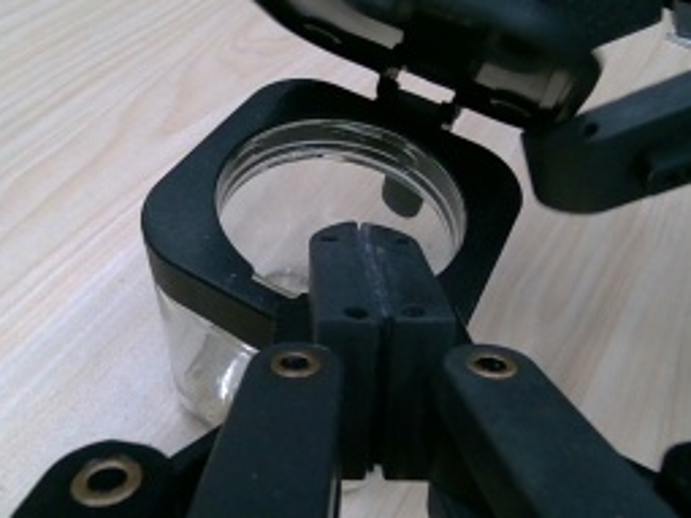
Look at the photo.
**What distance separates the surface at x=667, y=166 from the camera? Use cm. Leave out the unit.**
11.1

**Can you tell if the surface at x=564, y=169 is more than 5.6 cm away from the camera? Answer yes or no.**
Yes.

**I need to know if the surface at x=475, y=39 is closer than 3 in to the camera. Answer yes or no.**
No.

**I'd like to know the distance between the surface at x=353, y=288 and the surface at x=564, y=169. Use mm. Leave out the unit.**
53

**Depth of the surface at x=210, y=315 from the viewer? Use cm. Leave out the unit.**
12.1

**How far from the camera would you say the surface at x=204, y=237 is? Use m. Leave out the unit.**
0.122

